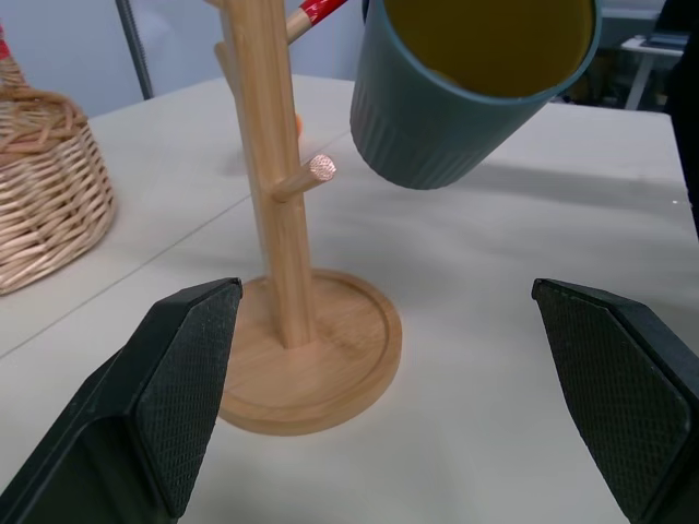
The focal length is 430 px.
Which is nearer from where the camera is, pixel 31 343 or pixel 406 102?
pixel 406 102

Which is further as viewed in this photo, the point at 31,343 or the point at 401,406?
the point at 31,343

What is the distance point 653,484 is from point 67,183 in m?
0.382

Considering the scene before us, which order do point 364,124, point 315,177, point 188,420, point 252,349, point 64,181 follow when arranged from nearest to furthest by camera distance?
point 188,420 < point 315,177 < point 364,124 < point 252,349 < point 64,181

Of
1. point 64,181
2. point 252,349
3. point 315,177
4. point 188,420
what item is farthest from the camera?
point 64,181

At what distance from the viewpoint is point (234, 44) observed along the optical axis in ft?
0.525

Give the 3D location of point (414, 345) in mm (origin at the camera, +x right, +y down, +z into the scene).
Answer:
(40, 50, 265)

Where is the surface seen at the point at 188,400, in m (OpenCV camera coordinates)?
(-0.027, 0.023, 0.071)

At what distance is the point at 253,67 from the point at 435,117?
0.235 feet

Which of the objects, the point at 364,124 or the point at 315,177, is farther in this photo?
the point at 364,124

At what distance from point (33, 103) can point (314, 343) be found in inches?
14.45

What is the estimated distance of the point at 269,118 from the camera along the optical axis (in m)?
0.177

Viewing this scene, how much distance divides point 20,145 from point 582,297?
0.355 m

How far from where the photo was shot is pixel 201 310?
0.079m

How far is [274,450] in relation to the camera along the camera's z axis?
212 mm

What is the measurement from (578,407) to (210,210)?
37.8 cm

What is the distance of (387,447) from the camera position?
211mm

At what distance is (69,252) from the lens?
335 mm

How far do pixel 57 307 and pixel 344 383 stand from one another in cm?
22.0

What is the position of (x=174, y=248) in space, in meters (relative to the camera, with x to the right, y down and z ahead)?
(-0.145, -0.013, 0.358)

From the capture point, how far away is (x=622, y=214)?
15.19 inches

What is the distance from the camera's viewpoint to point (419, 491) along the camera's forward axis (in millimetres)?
192

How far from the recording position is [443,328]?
27.6 centimetres
